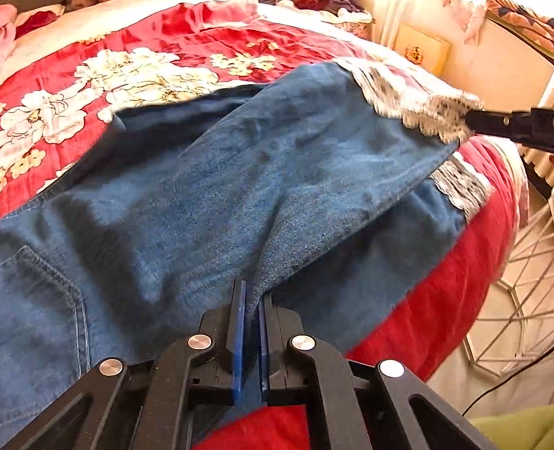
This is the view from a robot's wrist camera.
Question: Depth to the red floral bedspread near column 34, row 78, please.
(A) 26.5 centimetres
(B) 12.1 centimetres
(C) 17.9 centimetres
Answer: A

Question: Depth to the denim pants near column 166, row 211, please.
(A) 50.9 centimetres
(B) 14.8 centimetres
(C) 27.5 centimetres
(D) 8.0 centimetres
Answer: B

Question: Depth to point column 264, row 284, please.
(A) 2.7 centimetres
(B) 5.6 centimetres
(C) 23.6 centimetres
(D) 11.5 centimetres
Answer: D

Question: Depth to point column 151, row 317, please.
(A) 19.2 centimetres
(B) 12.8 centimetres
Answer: B

